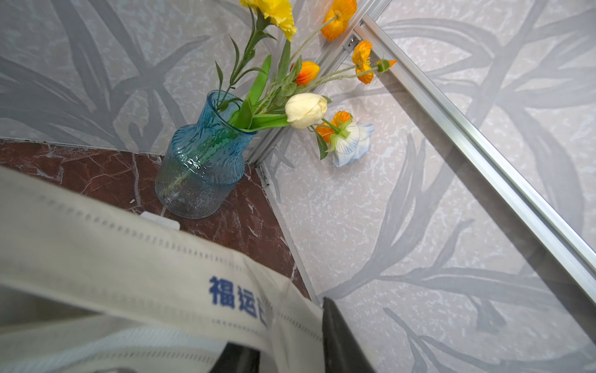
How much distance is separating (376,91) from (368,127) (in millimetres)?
97

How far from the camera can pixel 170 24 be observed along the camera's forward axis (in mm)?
304

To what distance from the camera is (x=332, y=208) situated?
0.474 meters

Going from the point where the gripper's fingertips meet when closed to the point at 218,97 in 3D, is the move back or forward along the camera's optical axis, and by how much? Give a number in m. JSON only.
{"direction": "forward", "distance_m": 0.194}

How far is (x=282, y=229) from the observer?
53.8 centimetres

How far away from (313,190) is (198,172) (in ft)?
0.889

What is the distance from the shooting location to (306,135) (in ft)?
1.694

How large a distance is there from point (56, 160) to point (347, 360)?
0.439m

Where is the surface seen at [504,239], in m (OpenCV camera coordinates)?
(0.303, 0.069, 0.297)

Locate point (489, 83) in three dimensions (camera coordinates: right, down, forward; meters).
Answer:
(0.290, -0.141, 0.304)

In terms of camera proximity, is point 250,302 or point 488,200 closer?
point 250,302

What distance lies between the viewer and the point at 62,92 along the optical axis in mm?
310

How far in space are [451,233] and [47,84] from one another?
639mm

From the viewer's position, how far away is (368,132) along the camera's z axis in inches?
14.09

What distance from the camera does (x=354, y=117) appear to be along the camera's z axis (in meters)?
0.438

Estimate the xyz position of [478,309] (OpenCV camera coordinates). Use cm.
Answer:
(28.3, 17.1, 31.5)

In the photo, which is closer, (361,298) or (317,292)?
(361,298)

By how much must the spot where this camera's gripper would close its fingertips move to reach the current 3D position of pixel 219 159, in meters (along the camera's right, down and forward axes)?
(-0.111, -0.091, 0.230)

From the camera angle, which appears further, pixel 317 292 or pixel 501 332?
pixel 317 292

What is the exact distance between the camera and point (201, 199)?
36.0 centimetres

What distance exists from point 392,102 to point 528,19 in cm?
18.0

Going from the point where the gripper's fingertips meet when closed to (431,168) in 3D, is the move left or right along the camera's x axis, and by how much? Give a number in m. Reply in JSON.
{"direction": "right", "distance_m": 0.237}

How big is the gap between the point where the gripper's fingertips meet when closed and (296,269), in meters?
0.408

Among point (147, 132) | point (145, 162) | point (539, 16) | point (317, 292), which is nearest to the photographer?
point (539, 16)

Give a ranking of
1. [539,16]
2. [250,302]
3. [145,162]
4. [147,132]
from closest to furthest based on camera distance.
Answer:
1. [250,302]
2. [539,16]
3. [145,162]
4. [147,132]

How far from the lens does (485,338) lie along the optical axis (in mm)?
310

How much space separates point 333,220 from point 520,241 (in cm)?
28.8
